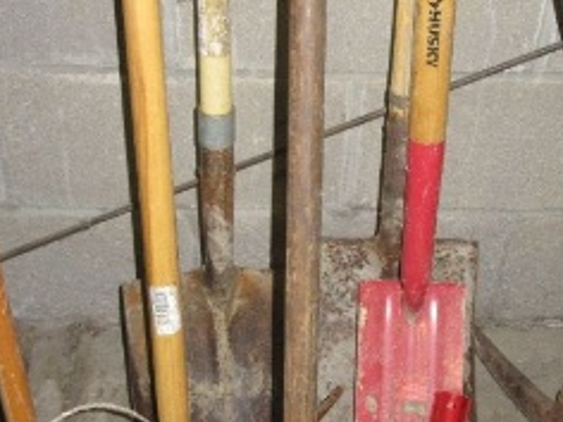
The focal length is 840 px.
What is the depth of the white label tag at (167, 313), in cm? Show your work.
Edges: (161, 285), (169, 336)
Real size ≈ 7.2 cm
Size in the image = √((169 − 161)² + (336 − 285)²) = 52 px
Distance from the camera = focal length × real size / size in the image = 840 × 7.2 / 52 = 116.3 cm
